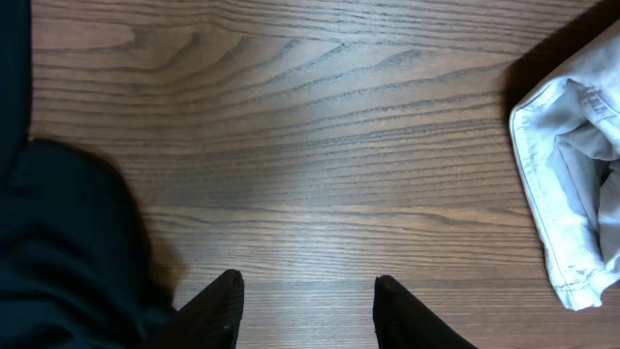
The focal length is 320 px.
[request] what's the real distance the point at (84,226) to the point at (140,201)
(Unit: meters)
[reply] around 0.039 m
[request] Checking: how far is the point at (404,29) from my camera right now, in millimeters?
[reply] around 208 mm
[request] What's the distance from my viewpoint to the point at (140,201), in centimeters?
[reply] around 23.2 cm
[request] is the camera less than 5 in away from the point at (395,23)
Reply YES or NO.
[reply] NO
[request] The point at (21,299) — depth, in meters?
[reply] around 0.221 m
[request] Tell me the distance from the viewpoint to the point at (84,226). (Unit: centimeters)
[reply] around 21.8 cm
